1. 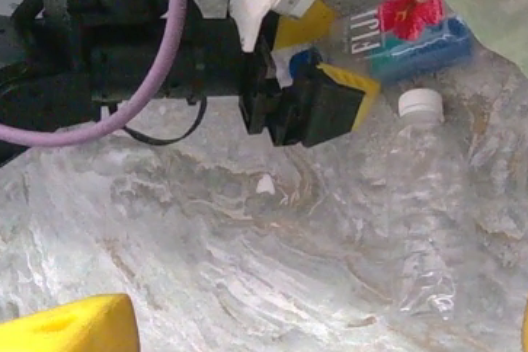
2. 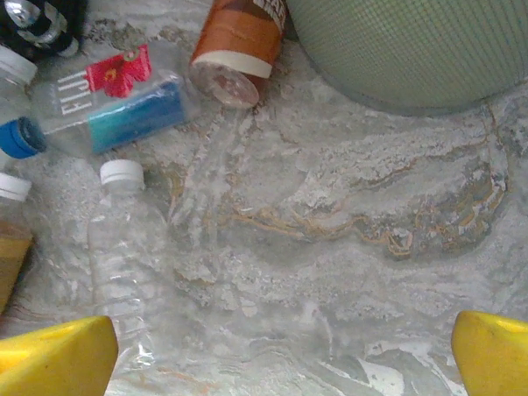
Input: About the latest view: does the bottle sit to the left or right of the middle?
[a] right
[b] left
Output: b
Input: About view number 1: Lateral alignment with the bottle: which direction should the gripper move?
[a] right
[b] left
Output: a
